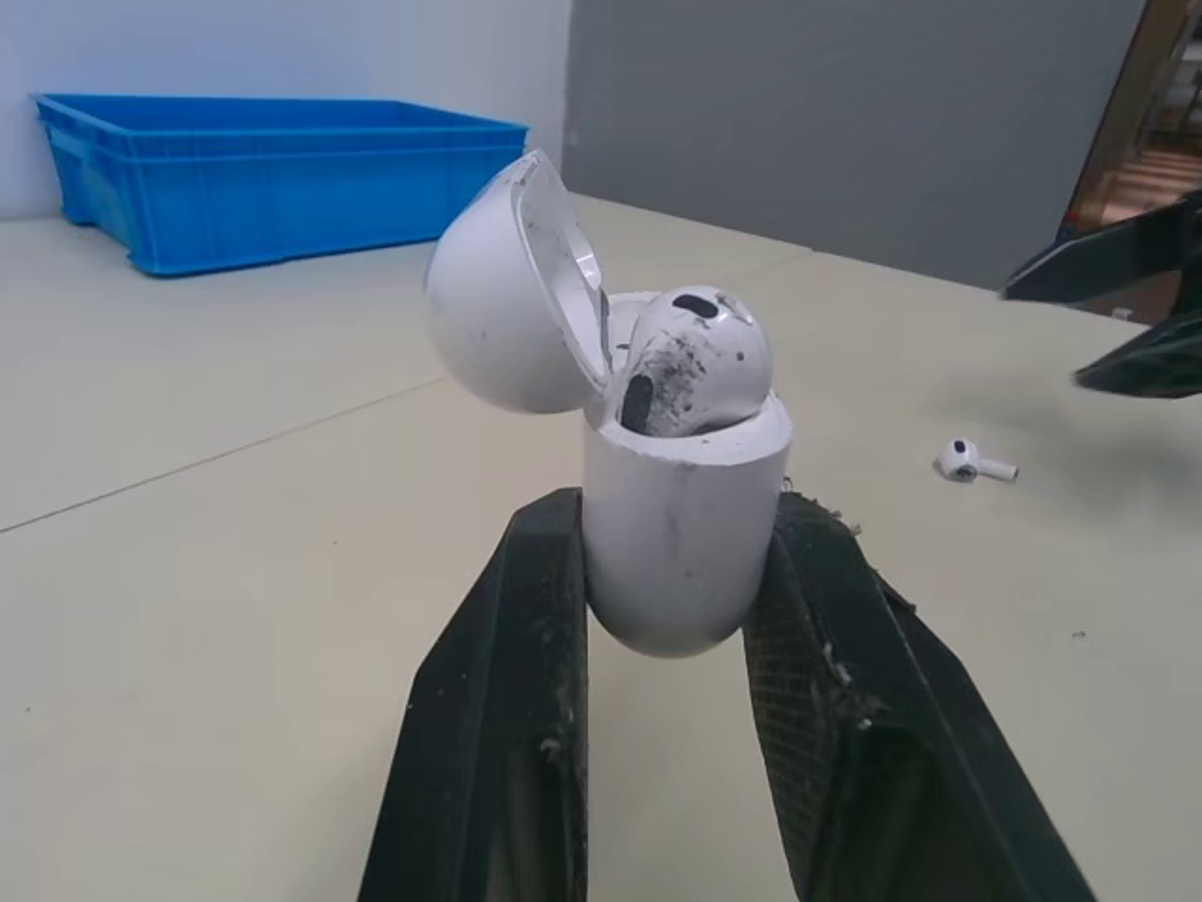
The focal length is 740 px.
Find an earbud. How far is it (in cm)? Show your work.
Position in the image: (699, 365)
Edges: (694, 286), (694, 433)
Size in pixels = 433 - 286 = 147 px
True size ≈ 1.4 cm
Distance = focal length × true size / size in pixels = 740 × 1.4 / 147 = 7.0 cm
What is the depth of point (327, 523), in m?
0.239
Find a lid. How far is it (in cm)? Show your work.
Position in the image: (515, 299)
Edges: (472, 203), (563, 410)
Size in pixels = √((563 - 472)² + (410 - 203)²) = 226 px
True size ≈ 2.1 cm
Distance = focal length × true size / size in pixels = 740 × 2.1 / 226 = 6.9 cm
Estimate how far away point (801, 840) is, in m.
0.069
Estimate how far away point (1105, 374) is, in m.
0.263
